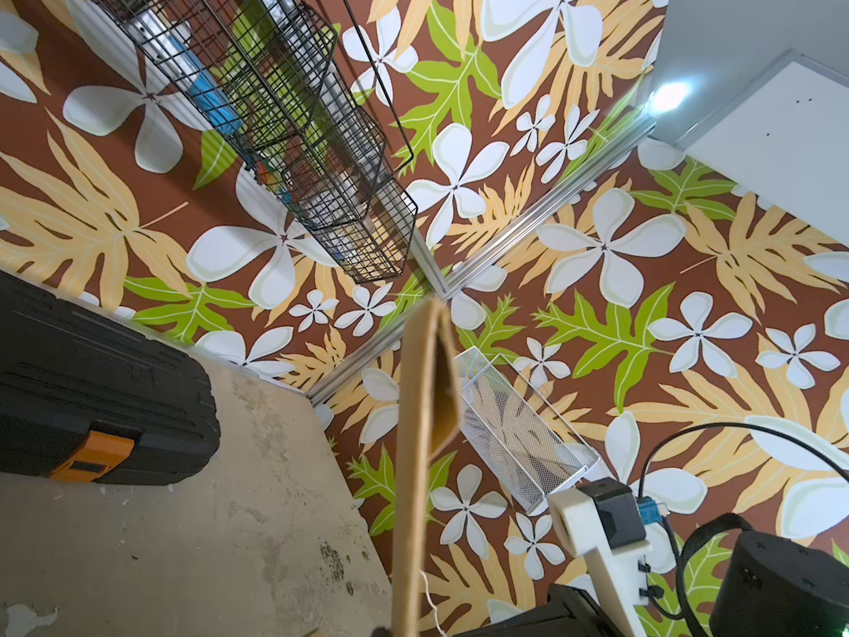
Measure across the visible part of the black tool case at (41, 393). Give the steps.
Actual span ≈ 13.6 cm
Edge pixels: (22, 473), (65, 301)
Span in pixels = √((65 - 22)² + (473 - 301)²) = 177 px
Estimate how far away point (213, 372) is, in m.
0.598
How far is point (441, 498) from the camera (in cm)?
75.6
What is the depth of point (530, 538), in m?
0.674
